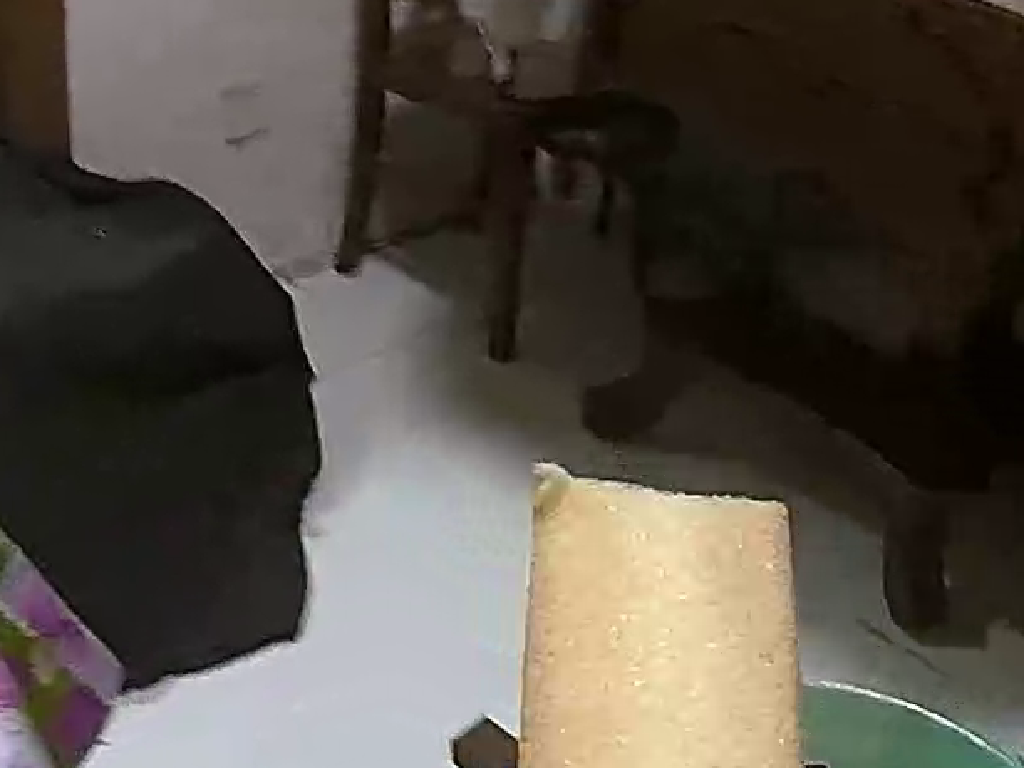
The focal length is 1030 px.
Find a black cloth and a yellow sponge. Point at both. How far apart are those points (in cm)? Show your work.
Black cloth: pixel (64, 332), depth ≈ 97.2 cm
Yellow sponge: pixel (661, 765), depth ≈ 10.5 cm
Offset in the image plane ≈ 69.8 cm
Depth offset = 97.2 − 10.5 = 86.7 cm
Total distance = √(offset in the image plane² + depth offset²) = √(69.8² + 86.7²) = 111.3 cm
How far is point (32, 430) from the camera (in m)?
0.93
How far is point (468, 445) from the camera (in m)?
1.36
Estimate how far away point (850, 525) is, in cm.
133.6
